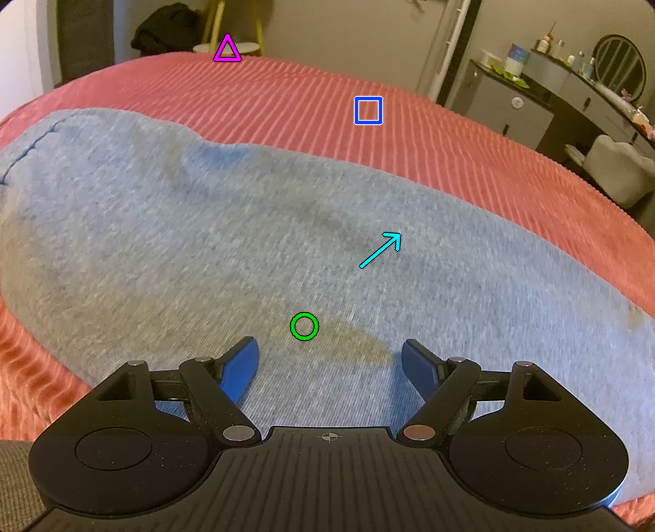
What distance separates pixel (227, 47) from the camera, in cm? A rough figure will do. 129cm, roughly.
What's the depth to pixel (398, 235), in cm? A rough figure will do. It's about 21cm away.
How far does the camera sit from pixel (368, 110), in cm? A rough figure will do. Close to 38cm.
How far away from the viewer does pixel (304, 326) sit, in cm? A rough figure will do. 17cm, roughly.
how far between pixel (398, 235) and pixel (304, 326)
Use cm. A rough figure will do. approx 9cm
